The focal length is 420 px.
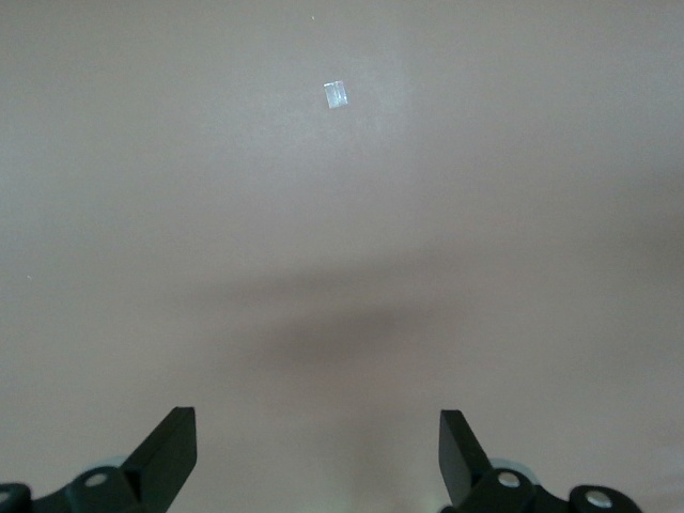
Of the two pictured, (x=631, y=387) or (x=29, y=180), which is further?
(x=631, y=387)

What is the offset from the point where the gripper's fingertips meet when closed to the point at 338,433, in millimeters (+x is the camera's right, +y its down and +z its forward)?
(0, 198, 459)

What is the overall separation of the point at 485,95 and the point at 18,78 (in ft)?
1.90

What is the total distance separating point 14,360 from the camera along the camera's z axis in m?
0.58

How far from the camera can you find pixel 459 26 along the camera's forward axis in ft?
1.66

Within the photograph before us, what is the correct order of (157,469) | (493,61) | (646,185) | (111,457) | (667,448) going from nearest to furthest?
(157,469) → (493,61) → (646,185) → (111,457) → (667,448)

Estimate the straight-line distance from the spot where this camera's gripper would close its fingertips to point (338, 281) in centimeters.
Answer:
40.9

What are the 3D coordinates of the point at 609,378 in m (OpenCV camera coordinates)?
(0.400, 0.178, 0.621)

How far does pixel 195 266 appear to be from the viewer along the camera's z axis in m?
0.56

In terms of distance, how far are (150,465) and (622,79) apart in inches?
25.66

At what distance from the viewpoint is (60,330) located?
572mm

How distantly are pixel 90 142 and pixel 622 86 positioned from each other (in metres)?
0.69

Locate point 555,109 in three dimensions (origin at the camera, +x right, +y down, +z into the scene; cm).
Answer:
(27.2, -19.7, 53.3)

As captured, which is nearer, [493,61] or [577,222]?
[493,61]

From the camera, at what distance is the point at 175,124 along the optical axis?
0.52 metres

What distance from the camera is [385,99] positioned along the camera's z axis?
52.3 centimetres

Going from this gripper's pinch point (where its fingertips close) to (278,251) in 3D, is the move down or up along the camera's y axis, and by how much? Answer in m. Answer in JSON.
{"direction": "up", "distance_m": 0.075}

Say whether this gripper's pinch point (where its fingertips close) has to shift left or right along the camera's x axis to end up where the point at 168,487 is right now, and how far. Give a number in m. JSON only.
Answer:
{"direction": "left", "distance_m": 0.045}

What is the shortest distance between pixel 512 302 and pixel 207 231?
0.43 meters

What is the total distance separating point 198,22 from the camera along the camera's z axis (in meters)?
0.49

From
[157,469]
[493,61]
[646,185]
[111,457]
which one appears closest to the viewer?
[157,469]

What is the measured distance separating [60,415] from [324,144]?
0.54m

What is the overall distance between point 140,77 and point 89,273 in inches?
10.43

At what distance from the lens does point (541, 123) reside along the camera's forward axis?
53.6 cm

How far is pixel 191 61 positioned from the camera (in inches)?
19.86

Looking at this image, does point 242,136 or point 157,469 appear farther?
point 242,136

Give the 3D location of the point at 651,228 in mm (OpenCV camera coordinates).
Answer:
(427, -46, 573)
